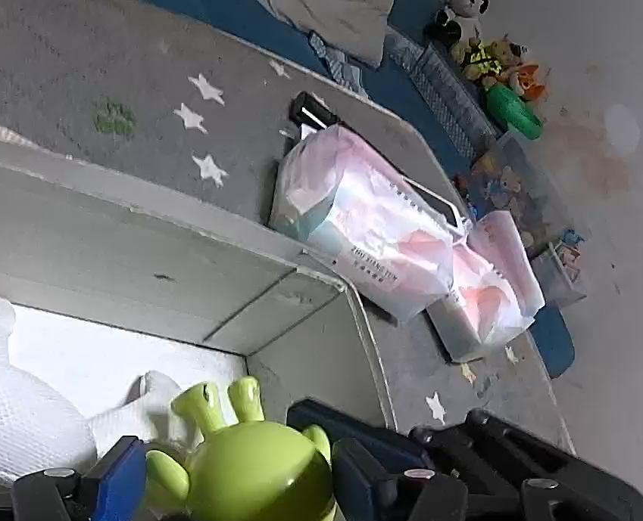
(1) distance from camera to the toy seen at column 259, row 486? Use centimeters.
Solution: 13.9
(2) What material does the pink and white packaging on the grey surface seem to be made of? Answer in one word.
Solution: Plastic
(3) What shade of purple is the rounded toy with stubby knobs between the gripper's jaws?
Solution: It's lime green, not purple.
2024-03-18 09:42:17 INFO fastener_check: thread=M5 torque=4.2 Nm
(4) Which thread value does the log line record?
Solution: The log line records a thread value of M5.
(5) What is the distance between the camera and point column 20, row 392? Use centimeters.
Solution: 14.2
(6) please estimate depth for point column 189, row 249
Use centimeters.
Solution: 19.8
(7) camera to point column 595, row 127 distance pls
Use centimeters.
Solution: 197.7
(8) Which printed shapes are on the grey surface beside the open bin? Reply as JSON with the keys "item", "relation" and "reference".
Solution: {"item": "white stars", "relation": "on", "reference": "grey surface"}
